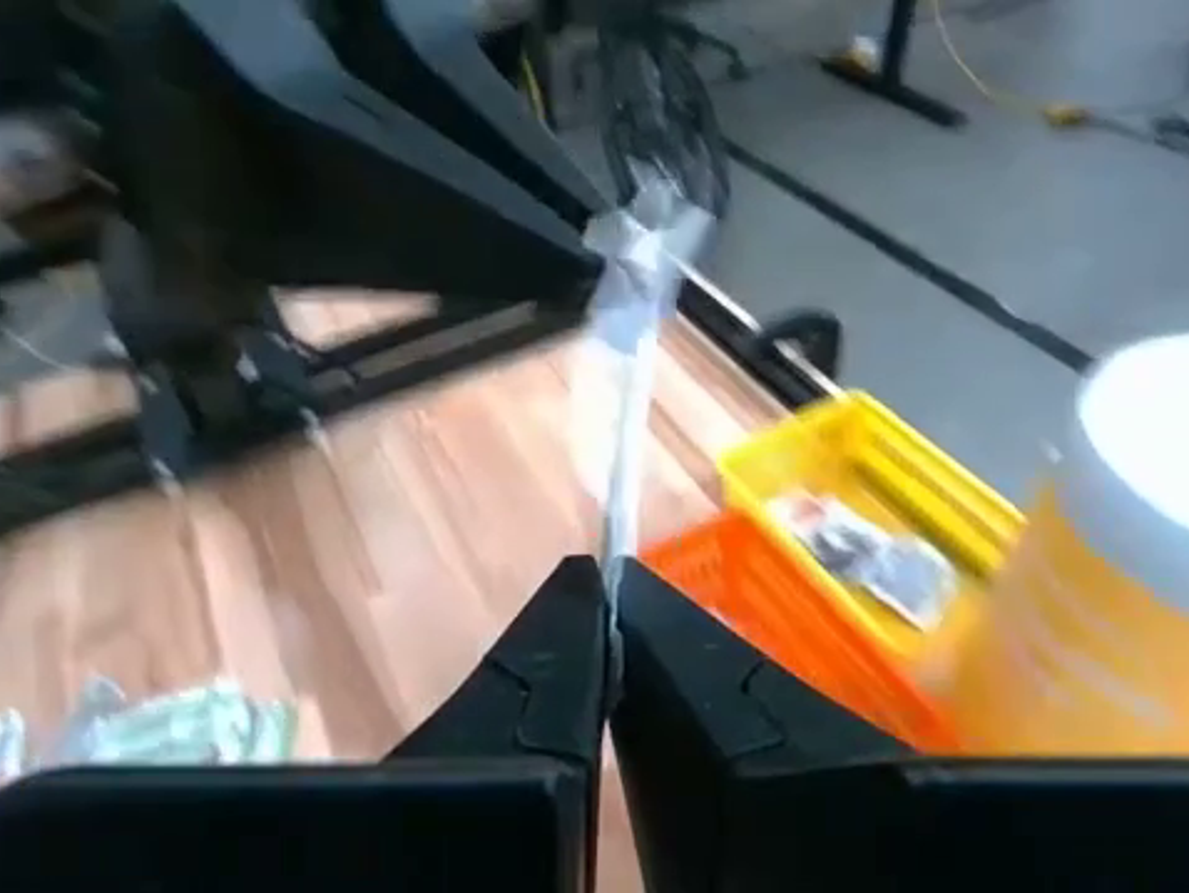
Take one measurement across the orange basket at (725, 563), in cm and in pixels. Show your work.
Actual size ~ 15.4 cm
Edge pixels: (684, 533), (954, 733)
Size in pixels = sqrt((954 - 684)**2 + (733 - 533)**2) = 336 px
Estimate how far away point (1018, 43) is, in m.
3.089
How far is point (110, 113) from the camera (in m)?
0.124
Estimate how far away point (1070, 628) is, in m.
0.261
